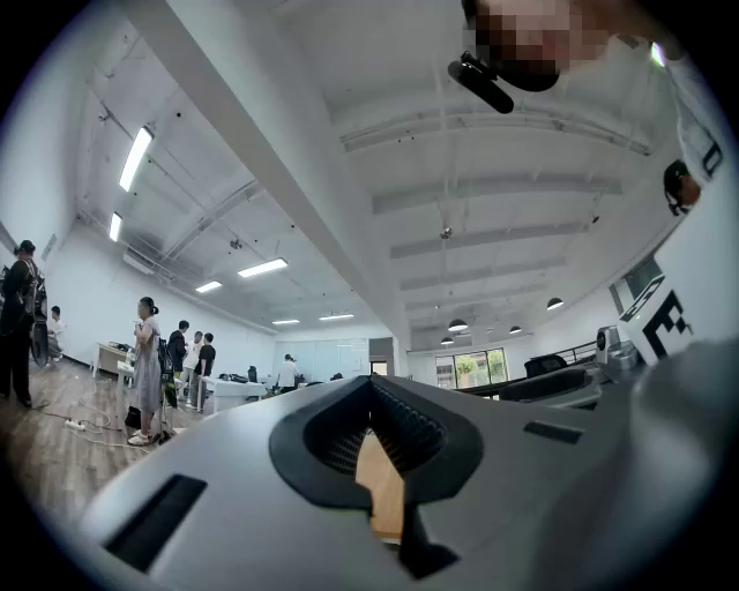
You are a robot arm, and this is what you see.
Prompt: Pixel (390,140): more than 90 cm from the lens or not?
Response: yes

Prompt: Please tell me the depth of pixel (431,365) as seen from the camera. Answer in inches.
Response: Approximately 282.0 in.

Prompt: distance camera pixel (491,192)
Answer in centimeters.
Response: Around 229.9 cm.

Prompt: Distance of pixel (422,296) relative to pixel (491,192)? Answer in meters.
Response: Approximately 3.998 m.

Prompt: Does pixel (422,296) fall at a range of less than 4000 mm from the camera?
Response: no

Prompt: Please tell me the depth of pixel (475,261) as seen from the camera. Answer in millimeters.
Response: 4349 mm, roughly.

